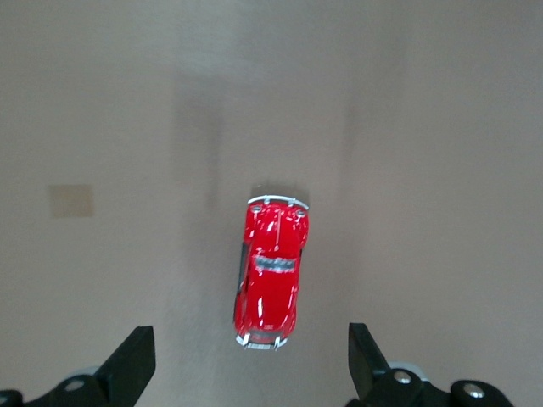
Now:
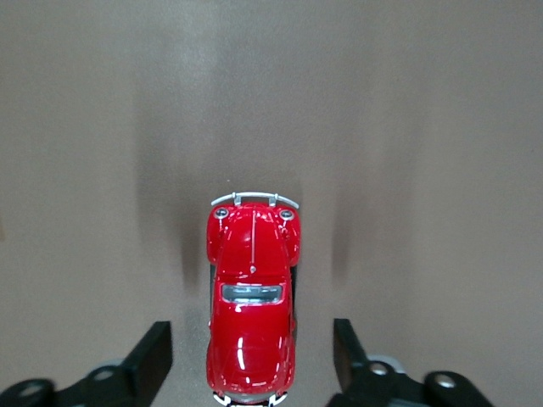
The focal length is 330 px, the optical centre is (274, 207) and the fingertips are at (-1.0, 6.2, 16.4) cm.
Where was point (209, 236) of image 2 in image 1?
[246, 224]
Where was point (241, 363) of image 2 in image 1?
[260, 312]
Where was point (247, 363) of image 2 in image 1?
[265, 312]
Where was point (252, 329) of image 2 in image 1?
[272, 289]
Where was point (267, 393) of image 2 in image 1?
[275, 333]
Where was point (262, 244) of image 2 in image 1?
[284, 232]
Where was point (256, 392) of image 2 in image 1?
[268, 332]
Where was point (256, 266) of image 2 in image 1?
[279, 247]
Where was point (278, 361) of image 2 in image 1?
[287, 314]
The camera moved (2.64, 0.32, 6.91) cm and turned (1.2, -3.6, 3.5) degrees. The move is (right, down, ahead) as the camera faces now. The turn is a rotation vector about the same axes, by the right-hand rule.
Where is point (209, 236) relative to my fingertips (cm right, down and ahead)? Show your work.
Match in image 1: (246, 224)
Lens distortion: small
Without the rotation = (246, 224) rotated by (-1.2, 3.6, -3.5) degrees = (268, 232)
Parallax in x = 268 - 209 = 59 px
Pixels from centre = 268 - 274 = -6 px
Depth = (focal length * move right - pixels from centre * move ahead) / parallax = (330 * 2.64 - (-6) * 6.91) / 59 = (871.2 - (-41.46)) / 59 = 912.66 / 59 = 15.5 cm
Right of the camera = (x - centre x) * depth / focal length = (209 - 274) * 15.5 / 330 = -3.1 cm
Down from the camera = (y - centre y) * depth / focal length = (236 - 207) * 15.5 / 330 = 1.4 cm
From the fingertips = (right, down, depth) - fingertips = (-3.1, 1.4, 15.5) - (-1.0, 6.2, 16.4) = (-2.1, -4.8, -0.9) cm
Between the fingers? no
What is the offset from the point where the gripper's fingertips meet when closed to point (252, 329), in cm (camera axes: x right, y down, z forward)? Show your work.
Match in image 1: (272, 289)
Lens distortion: small
Without the rotation = (272, 289) rotated by (-1.2, 3.6, -3.5) degrees = (298, 296)
Parallax in x = 298 - 252 = 46 px
Pixels from centre = 298 - 274 = 24 px
Depth = (focal length * move right - pixels from centre * move ahead) / parallax = (330 * 2.64 - 24 * 6.91) / 46 = (871.2 - 165.84) / 46 = 705.36 / 46 = 15.3 cm
Right of the camera = (x - centre x) * depth / focal length = (252 - 274) * 15.3 / 330 = -1.0 cm
Down from the camera = (y - centre y) * depth / focal length = (329 - 207) * 15.3 / 330 = 5.7 cm
From the fingertips = (right, down, depth) - fingertips = (-1.0, 5.7, 15.3) - (-1.0, 6.2, 16.4) = (0.0, -0.5, -1.1) cm
Between the fingers? yes
